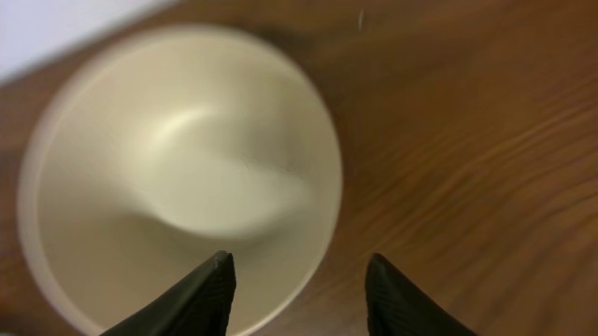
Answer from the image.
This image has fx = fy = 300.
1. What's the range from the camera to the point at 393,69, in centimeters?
It's 22.8 cm away.
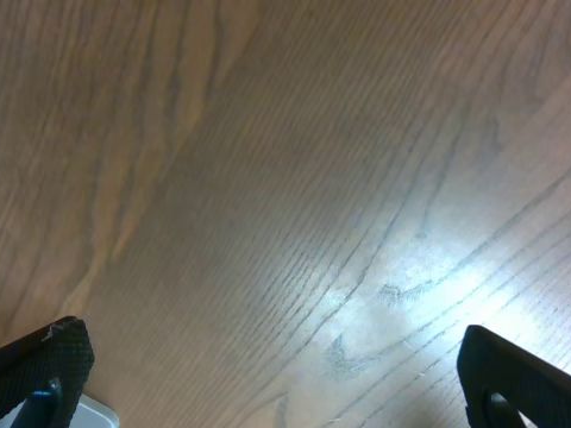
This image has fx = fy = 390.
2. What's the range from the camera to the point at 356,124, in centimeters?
It's 25.9 cm away.
